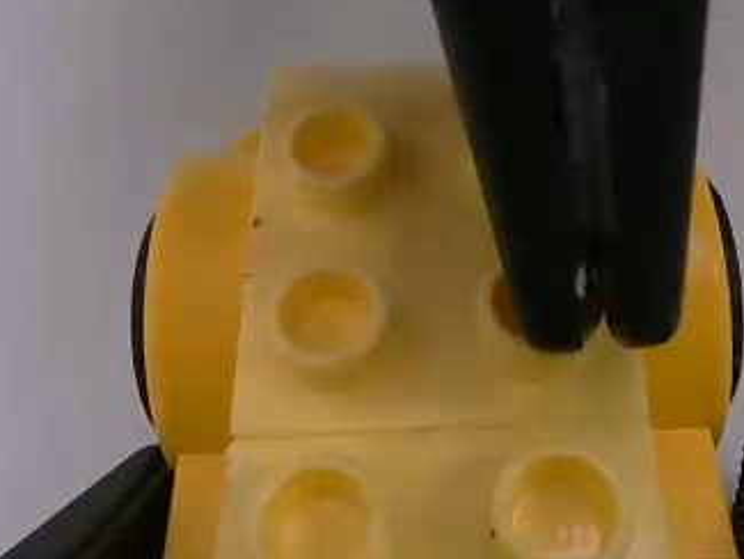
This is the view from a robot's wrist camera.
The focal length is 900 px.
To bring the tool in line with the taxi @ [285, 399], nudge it left.
